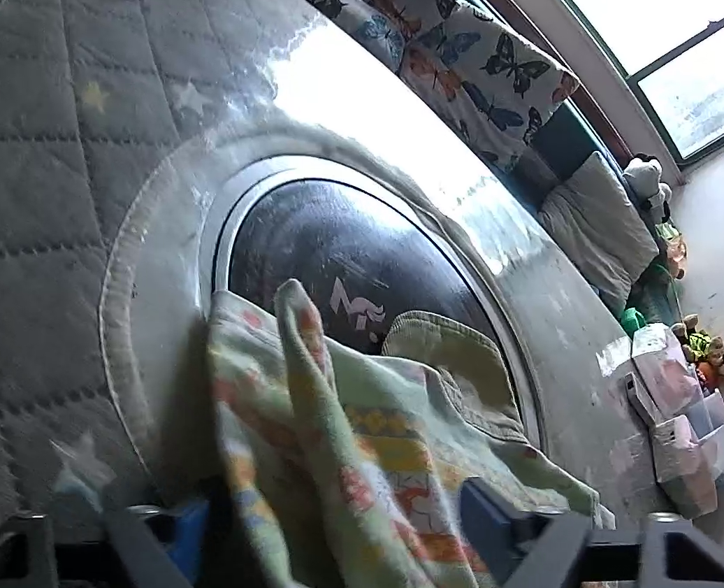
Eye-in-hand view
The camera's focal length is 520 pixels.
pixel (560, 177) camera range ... 206.2 cm.
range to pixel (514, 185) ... 191.8 cm.
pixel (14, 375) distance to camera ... 13.0 cm.
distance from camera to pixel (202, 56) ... 29.0 cm.
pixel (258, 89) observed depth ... 31.3 cm.
